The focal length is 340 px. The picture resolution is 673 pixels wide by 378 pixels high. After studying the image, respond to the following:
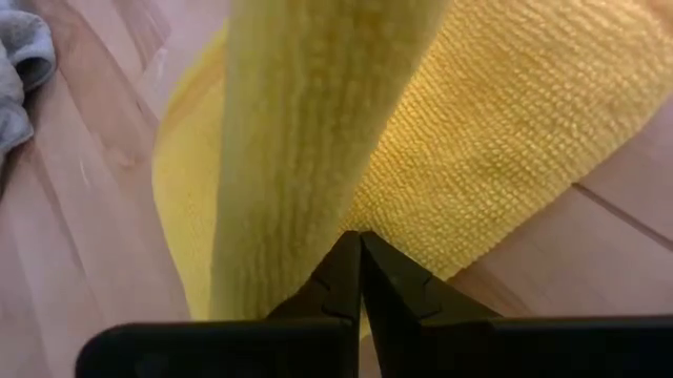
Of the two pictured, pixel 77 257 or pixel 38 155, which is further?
pixel 38 155

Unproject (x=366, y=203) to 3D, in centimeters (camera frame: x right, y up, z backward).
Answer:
(1.0, -0.4, -10.3)

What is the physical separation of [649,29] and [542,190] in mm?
42

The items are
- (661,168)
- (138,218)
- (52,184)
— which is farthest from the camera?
(52,184)

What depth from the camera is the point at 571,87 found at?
82mm

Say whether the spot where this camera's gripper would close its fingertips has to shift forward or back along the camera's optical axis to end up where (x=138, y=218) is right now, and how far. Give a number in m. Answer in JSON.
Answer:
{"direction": "forward", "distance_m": 0.061}

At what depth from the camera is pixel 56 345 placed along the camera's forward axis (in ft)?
0.589

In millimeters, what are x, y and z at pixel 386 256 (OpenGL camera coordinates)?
(13, -17, -86)

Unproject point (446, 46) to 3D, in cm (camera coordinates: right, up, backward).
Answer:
(3.1, 4.0, -9.5)

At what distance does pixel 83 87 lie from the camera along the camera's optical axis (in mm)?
226

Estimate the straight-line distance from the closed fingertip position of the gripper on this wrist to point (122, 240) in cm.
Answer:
13.4

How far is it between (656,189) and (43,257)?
0.284m

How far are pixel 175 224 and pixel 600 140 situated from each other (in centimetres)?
14.1

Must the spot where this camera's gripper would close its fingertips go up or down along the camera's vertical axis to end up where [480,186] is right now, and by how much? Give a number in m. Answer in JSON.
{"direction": "up", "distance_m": 0.019}

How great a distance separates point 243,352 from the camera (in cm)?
3.5

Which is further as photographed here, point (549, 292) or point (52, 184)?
point (52, 184)

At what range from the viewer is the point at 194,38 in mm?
180

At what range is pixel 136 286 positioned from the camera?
16.1 cm

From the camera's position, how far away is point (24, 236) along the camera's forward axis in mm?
220

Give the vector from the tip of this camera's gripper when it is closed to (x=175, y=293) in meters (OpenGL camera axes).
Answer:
(-0.079, -0.027, -0.039)

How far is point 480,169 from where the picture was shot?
3.56 inches

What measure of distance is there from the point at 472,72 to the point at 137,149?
0.170 meters

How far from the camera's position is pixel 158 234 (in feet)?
0.528

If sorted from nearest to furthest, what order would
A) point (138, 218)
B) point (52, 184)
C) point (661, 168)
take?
point (661, 168), point (138, 218), point (52, 184)

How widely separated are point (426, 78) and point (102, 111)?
202mm

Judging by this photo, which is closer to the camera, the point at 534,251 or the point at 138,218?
the point at 534,251

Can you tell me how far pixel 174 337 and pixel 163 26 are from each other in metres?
0.212
